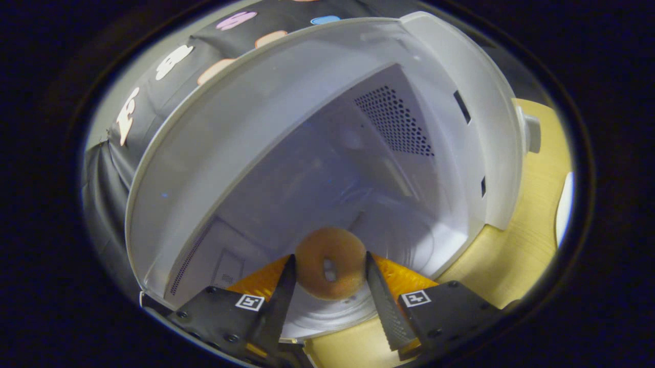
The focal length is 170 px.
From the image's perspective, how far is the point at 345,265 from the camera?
11.9cm

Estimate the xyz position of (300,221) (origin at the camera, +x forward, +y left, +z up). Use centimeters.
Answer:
(28.9, 5.0, -6.9)

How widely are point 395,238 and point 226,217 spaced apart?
10.81 inches

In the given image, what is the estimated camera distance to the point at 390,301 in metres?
0.061

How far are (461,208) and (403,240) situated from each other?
83mm

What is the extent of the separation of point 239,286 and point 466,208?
17.6cm

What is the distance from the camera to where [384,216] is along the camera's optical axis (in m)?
0.212

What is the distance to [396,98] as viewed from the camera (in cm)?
7.2

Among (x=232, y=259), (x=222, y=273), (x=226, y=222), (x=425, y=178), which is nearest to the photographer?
(x=425, y=178)

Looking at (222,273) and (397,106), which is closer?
(397,106)

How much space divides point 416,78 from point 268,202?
0.894 ft

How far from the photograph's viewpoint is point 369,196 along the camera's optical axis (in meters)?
0.260

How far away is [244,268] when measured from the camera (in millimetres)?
227

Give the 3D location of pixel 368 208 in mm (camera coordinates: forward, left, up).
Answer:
(244, -62, -35)

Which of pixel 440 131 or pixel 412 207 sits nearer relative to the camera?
pixel 440 131

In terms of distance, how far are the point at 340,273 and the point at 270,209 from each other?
193 millimetres

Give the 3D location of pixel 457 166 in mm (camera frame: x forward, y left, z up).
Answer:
(77, -81, 15)

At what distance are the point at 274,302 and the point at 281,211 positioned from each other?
8.65 inches

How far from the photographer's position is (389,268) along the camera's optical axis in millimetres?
103

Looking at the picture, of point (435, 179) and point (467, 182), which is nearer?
point (467, 182)

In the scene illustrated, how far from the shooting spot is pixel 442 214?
136 millimetres

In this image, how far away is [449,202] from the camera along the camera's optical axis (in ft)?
0.363

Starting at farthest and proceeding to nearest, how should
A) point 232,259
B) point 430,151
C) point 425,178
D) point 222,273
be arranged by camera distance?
point 232,259, point 222,273, point 425,178, point 430,151
